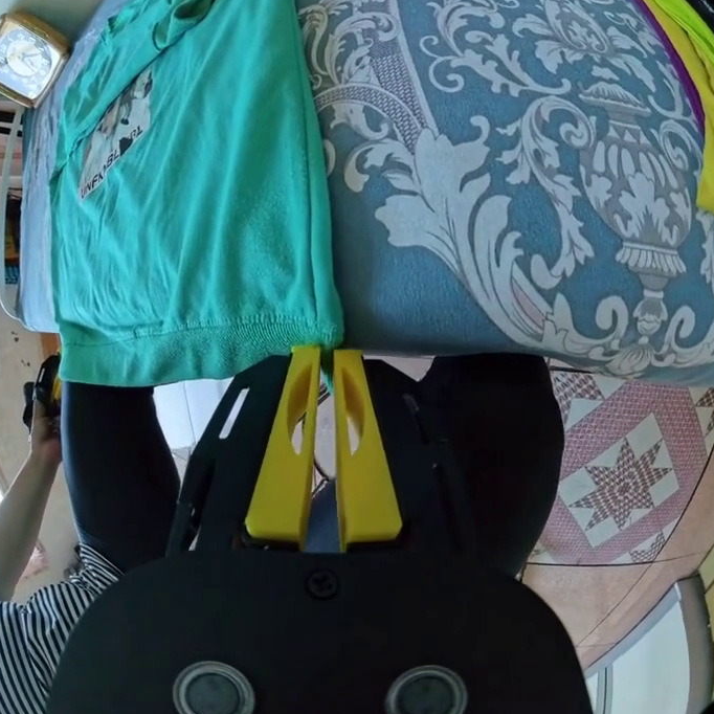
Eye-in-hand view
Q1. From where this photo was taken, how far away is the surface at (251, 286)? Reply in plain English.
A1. In camera coordinates, the surface at (251, 286) has a depth of 22cm.

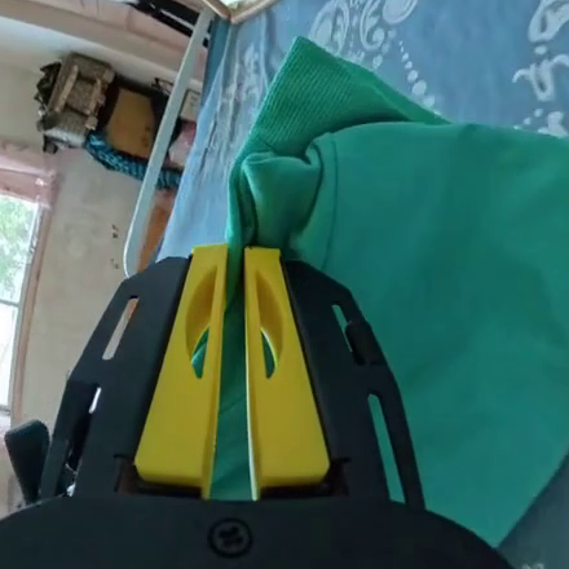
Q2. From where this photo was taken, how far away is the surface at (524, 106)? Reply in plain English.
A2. In camera coordinates, the surface at (524, 106) has a depth of 31cm.

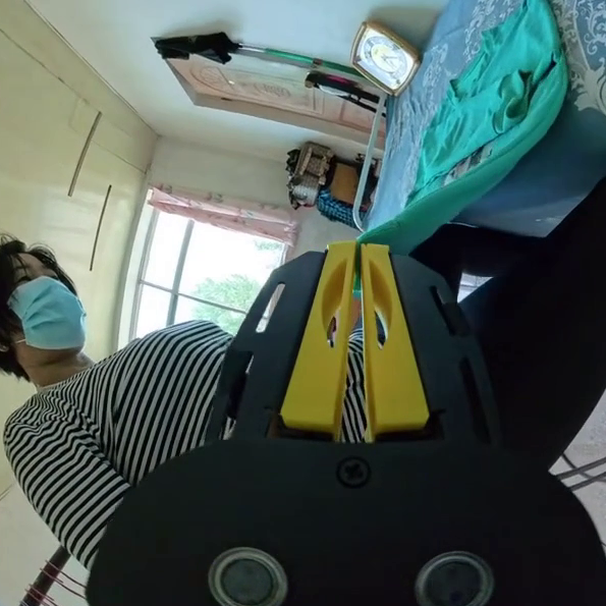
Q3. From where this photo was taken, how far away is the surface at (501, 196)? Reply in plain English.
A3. In camera coordinates, the surface at (501, 196) has a depth of 52cm.

